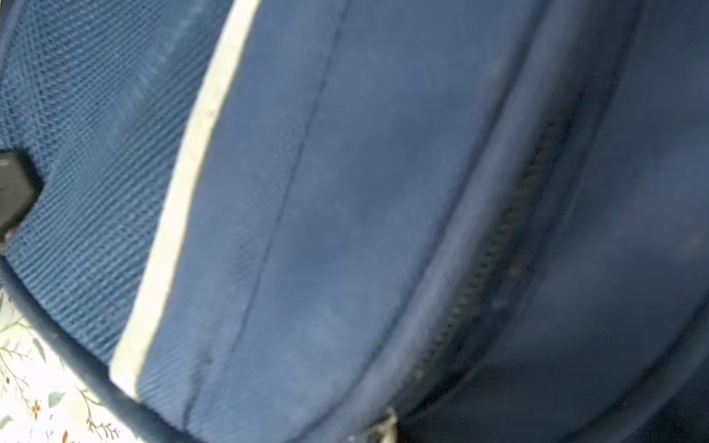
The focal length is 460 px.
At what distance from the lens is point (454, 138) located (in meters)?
0.059

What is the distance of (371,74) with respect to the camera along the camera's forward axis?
0.068 metres

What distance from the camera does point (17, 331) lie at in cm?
43.9

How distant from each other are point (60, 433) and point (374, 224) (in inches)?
16.45

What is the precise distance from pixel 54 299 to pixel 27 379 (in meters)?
0.388

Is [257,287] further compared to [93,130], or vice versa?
[93,130]

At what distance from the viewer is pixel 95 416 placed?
1.147 ft

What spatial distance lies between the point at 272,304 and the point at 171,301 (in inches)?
1.05

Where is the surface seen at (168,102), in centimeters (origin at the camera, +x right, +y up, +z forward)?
(-4.1, 2.5, 10.5)

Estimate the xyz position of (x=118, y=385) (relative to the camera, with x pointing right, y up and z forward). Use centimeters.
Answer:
(-4.8, -3.2, 9.7)

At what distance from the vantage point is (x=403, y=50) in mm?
65

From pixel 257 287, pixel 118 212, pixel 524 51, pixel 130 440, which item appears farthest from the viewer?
pixel 130 440

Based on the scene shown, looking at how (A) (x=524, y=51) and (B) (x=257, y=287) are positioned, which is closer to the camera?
(A) (x=524, y=51)

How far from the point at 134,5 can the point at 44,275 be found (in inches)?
2.75

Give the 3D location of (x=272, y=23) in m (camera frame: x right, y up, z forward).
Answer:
(-0.014, 0.032, 0.081)

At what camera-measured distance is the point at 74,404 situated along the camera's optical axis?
0.369 meters

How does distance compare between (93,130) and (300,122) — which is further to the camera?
(93,130)

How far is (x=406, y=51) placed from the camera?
0.065 meters

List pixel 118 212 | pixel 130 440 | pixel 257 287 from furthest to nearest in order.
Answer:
pixel 130 440 > pixel 118 212 > pixel 257 287

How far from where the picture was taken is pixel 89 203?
0.115 metres

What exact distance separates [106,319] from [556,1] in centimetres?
10.3

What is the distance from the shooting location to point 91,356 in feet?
0.343

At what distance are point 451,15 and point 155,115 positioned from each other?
0.074 m
